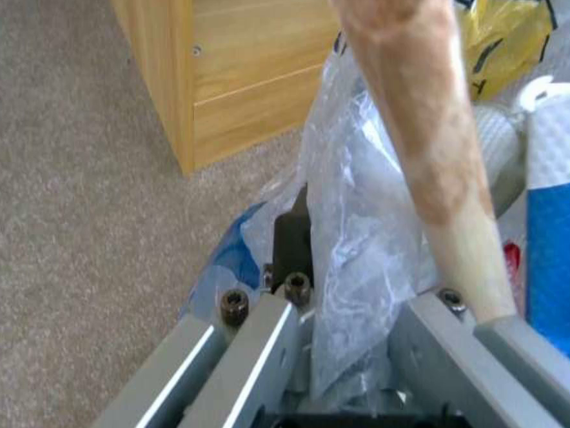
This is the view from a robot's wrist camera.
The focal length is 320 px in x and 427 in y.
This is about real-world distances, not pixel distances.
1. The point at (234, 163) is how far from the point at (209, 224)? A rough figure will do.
0.09 m
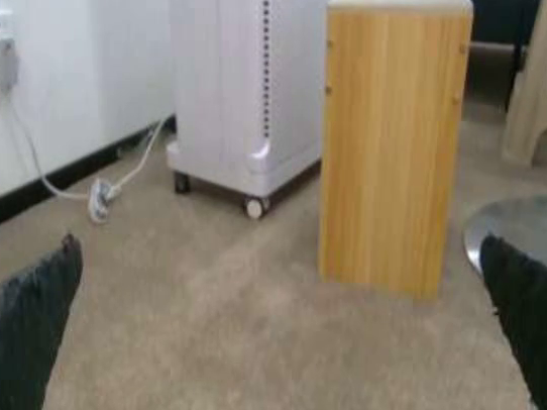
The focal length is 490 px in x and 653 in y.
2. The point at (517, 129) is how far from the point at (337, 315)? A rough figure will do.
0.99 m
